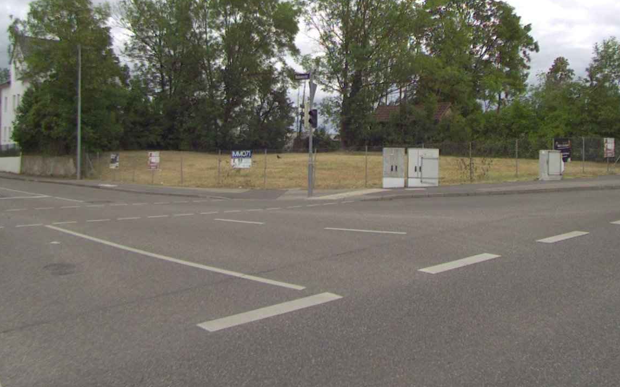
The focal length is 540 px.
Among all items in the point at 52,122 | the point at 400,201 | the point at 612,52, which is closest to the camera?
the point at 400,201

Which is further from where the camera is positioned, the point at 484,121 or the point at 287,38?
the point at 287,38

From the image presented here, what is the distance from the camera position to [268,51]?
47.4 metres

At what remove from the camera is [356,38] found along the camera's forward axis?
35.9m

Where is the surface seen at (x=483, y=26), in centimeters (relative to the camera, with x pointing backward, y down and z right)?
(-4531, -1366, 1483)

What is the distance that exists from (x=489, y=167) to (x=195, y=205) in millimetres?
15017

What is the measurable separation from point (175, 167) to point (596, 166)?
22.6 metres

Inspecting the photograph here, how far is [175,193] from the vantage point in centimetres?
2015

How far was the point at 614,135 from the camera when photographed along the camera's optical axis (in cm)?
2532

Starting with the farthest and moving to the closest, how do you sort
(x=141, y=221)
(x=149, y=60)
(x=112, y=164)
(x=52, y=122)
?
(x=149, y=60) > (x=52, y=122) > (x=112, y=164) > (x=141, y=221)

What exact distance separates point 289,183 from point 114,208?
349 inches

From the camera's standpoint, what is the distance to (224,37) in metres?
38.8

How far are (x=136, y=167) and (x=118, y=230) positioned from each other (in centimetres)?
2476

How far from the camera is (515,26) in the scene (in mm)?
48002

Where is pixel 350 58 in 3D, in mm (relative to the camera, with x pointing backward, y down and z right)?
(-33469, -8214, 2538)

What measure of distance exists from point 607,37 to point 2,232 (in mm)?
34830

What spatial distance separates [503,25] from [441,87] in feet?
48.1

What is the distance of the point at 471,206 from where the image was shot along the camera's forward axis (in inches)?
520

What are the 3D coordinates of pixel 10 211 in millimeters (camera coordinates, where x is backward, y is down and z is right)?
(-12972, 425, -7265)

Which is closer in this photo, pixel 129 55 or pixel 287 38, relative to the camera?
pixel 129 55

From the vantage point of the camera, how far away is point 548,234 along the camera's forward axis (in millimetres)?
8839

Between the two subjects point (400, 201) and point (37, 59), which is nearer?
point (400, 201)

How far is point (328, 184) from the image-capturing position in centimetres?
2109
